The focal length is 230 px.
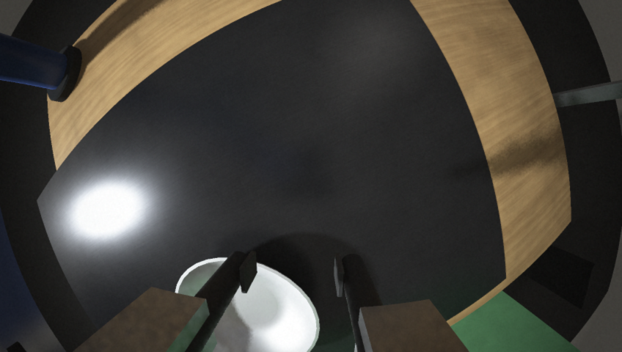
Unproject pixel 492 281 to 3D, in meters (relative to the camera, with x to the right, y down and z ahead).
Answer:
(0.242, 0.141, 0.221)

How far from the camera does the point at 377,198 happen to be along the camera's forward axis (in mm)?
211

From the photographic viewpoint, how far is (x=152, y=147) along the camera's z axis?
0.206 m

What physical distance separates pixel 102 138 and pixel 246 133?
200 millimetres

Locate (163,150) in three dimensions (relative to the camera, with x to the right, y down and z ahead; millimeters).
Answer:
(-152, -26, 206)

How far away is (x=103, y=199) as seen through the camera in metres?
0.211

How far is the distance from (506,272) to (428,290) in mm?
135

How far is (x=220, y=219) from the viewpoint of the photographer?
21.2 cm

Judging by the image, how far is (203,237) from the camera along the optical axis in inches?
8.43

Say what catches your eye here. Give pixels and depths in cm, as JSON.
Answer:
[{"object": "bowl", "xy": [259, 312], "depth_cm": 21.7}]

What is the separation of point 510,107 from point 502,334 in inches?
23.42

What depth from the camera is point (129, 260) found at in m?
0.218

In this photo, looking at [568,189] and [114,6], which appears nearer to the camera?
[114,6]

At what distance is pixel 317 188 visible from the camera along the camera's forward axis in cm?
21.0

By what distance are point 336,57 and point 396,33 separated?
7.2 cm

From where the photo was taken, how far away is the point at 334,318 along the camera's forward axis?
0.730 feet
